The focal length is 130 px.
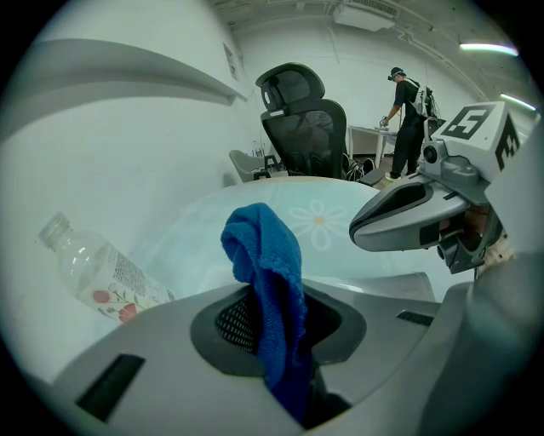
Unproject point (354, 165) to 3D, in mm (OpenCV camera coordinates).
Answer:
(1034, -655, 1379)

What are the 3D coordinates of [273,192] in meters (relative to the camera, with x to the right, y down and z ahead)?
(0.006, -0.086, 0.418)

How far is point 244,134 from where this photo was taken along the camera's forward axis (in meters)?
1.768

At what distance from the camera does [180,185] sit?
2.107ft

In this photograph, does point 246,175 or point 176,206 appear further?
point 246,175

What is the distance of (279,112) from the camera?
43.2 centimetres

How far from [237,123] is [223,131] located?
505 mm

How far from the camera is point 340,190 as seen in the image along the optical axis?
360 mm

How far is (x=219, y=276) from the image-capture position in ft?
0.739

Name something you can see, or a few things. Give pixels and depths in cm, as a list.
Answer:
- blue cloth [267, 282]: 8.0 cm

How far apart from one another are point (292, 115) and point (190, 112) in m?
0.796

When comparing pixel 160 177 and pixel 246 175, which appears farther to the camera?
pixel 246 175

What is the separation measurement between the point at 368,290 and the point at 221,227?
0.345 metres

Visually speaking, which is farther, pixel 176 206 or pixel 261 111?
pixel 261 111

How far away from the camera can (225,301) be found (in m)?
0.071

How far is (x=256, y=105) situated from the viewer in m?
1.883

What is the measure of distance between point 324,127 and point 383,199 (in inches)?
16.43

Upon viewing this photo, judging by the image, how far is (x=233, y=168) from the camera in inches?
54.40
